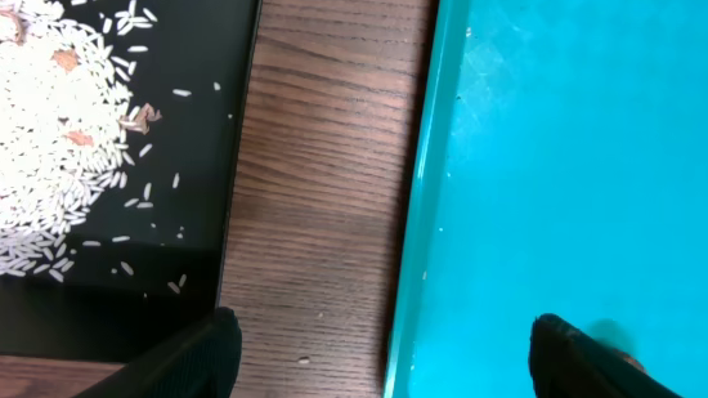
am i left of the black tray at (86, 318)
No.
Would moving the gripper 30 cm in its pointing direction leave it still before the teal tray at (605, 201)?
No.
Operator question: is the teal tray at (605, 201) on the right of the gripper?
Yes.
